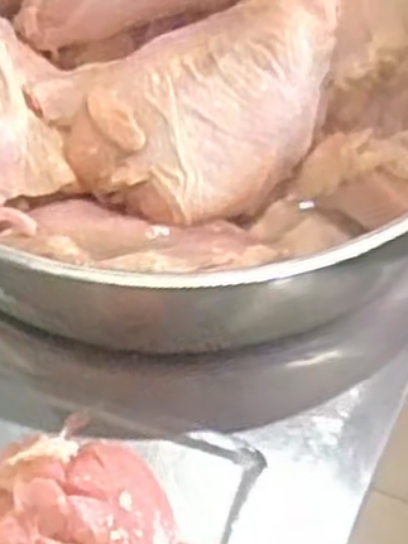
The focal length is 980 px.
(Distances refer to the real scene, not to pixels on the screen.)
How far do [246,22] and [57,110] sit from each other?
110 millimetres

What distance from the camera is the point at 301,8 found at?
1.709ft

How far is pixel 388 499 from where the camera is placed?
1.25 m

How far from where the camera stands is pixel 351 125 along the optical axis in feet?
1.80

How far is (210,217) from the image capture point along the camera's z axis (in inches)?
19.33

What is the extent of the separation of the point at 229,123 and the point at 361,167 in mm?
78

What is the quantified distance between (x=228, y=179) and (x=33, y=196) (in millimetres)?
100

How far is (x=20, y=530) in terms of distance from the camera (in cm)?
41.2

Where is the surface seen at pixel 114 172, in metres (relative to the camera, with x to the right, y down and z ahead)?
(-0.045, -0.050, 0.496)

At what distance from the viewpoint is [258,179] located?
1.654ft

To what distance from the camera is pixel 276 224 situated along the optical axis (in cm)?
53.2

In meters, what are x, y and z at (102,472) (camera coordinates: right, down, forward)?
(-0.046, 0.091, 0.435)

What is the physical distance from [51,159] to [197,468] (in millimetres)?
175

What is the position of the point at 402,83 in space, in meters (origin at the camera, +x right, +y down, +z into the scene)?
(0.108, -0.102, 0.556)

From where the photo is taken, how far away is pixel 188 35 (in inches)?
21.05

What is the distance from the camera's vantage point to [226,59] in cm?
51.3

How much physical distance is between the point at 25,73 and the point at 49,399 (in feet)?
0.59
